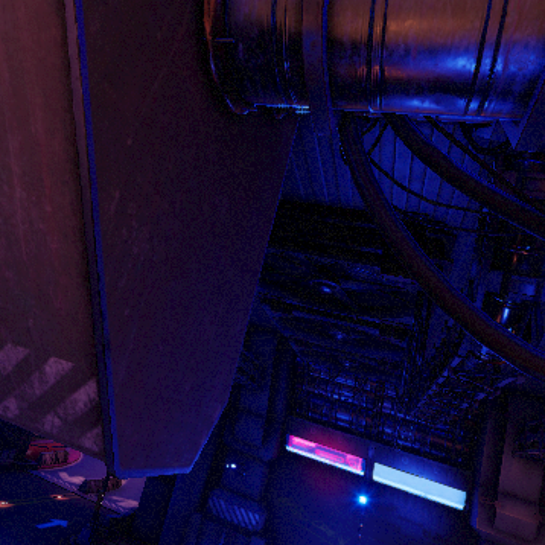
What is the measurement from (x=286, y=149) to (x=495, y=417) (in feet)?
78.1

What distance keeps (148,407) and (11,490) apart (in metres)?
33.4

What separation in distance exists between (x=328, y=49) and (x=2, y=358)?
346cm

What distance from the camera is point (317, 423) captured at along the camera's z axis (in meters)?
31.4

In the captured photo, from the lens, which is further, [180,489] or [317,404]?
[317,404]

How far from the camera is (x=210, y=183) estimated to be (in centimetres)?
440

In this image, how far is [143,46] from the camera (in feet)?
9.42

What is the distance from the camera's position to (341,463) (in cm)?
3130

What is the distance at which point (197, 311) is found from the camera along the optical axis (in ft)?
15.4

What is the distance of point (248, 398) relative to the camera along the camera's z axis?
29278 mm

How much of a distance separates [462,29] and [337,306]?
40.6 feet

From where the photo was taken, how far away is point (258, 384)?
2739cm

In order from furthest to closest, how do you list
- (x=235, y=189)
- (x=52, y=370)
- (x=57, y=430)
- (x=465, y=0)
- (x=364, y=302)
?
(x=364, y=302)
(x=235, y=189)
(x=57, y=430)
(x=52, y=370)
(x=465, y=0)

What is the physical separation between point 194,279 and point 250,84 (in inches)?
71.1

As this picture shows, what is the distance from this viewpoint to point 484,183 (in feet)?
14.7

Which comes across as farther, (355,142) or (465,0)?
(355,142)

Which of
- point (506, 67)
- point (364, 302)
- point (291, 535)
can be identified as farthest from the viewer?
point (291, 535)

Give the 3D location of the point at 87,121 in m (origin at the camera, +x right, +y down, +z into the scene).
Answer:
(-1.03, -0.84, 2.50)

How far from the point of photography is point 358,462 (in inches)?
1215

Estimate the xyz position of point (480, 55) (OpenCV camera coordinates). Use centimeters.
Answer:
(138, -148, 332)

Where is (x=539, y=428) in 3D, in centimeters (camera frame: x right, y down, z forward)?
(1014, 575, 2217)

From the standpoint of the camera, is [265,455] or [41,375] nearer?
[41,375]

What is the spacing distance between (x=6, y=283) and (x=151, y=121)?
1.57 meters
